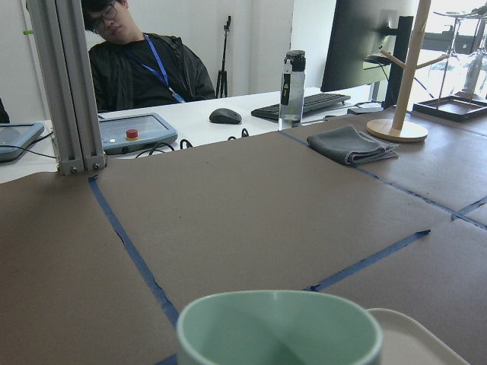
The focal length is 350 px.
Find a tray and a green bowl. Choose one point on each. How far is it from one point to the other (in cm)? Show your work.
Tray: pixel (408, 345), depth ~ 28.5 cm
Green bowl: pixel (283, 327), depth ~ 16.8 cm
Difference across the image ~ 13.0 cm
Depth difference = 28.5 - 16.8 = 11.7 cm
Distance = sqrt(difference across the image**2 + depth difference**2) = sqrt(13.0**2 + 11.7**2) = 17.5 cm
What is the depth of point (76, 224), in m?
0.43
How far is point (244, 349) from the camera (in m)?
0.16
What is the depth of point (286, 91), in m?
1.00
